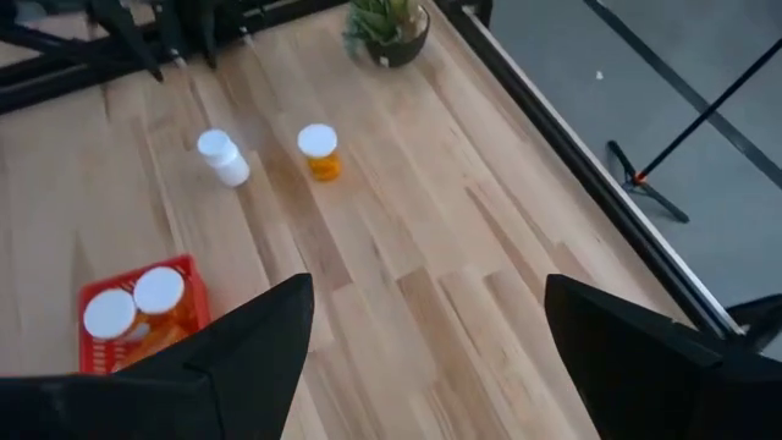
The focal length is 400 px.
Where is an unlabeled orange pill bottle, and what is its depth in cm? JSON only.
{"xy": [319, 135], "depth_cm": 46.8}
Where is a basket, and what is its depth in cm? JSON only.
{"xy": [102, 353], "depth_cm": 38.8}
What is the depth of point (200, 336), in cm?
7.0
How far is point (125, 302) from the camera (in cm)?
37.8
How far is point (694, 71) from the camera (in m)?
1.736
